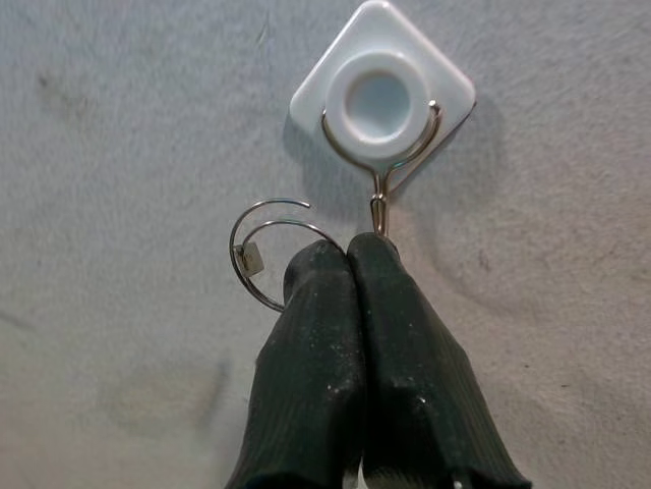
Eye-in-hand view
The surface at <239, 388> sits 0.181 meters from the camera.
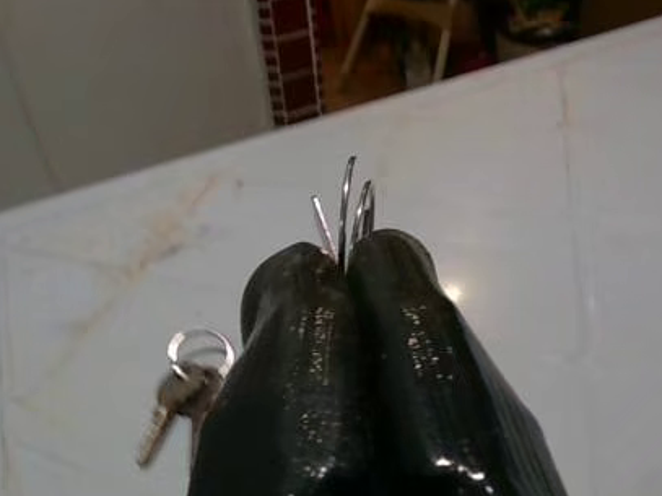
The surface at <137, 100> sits 0.841 meters from the camera.
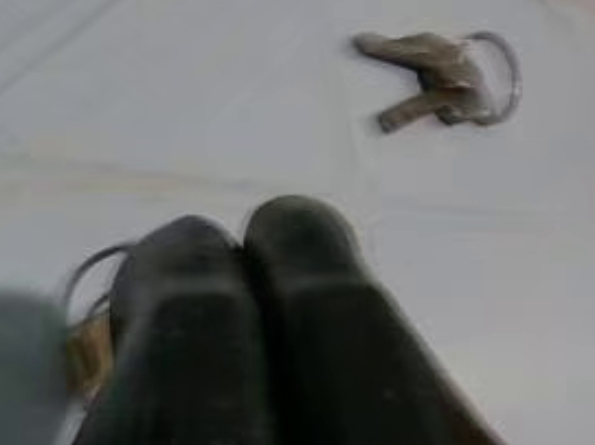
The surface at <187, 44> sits 0.175 meters from the camera.
